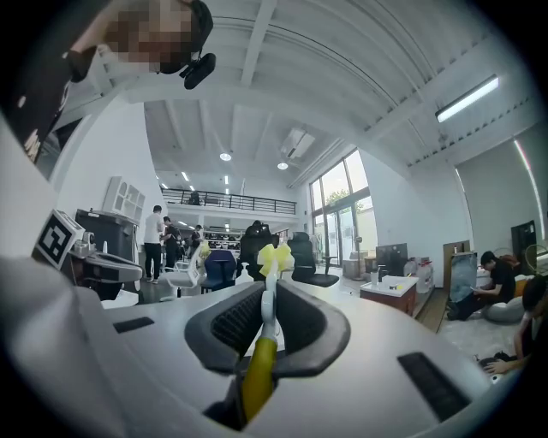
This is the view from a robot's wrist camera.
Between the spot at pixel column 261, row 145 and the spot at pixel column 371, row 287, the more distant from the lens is the spot at pixel column 261, row 145.
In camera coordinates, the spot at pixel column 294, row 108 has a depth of 1.2 meters.
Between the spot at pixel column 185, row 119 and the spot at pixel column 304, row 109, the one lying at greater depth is the spot at pixel column 185, row 119.
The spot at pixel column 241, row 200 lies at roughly 6.8 meters from the camera.
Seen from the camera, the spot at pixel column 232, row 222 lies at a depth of 6.7 meters.
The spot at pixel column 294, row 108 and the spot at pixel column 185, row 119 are 5.8 meters apart.
